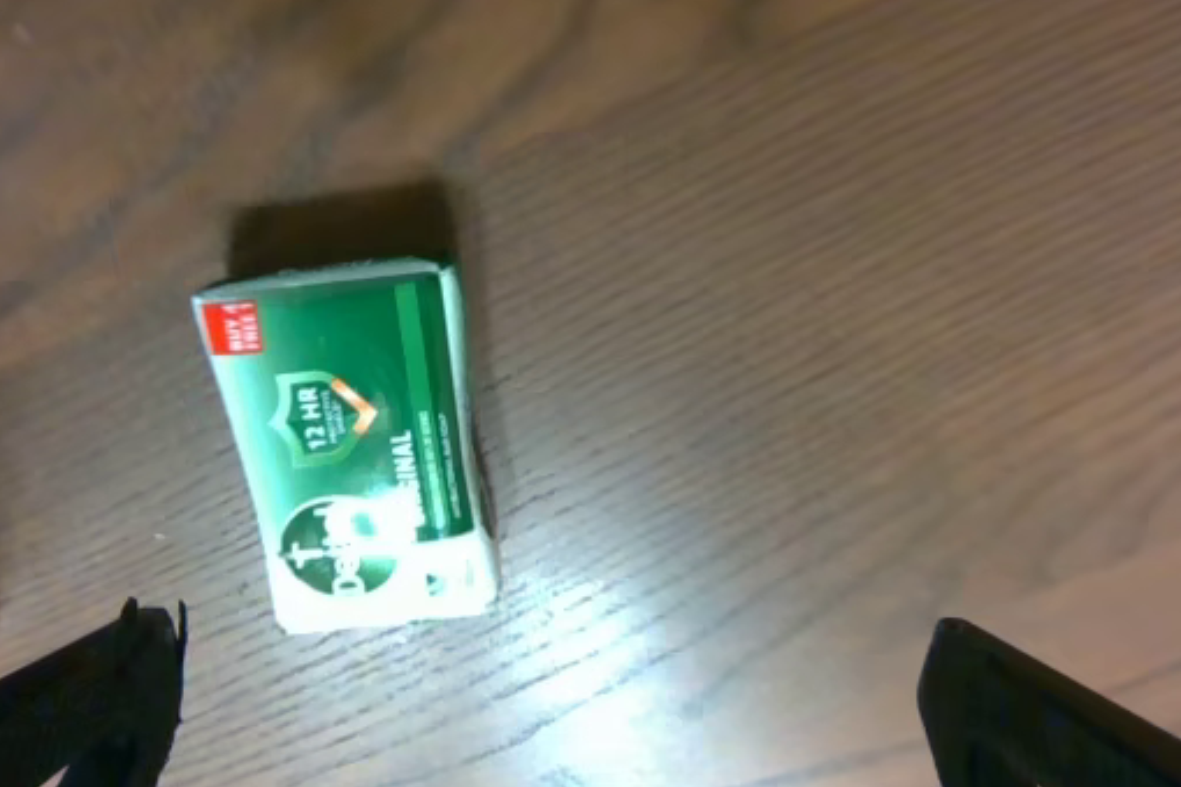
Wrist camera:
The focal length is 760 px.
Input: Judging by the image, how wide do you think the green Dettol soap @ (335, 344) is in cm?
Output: 5.2 cm
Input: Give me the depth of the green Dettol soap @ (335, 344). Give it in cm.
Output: 15.7 cm
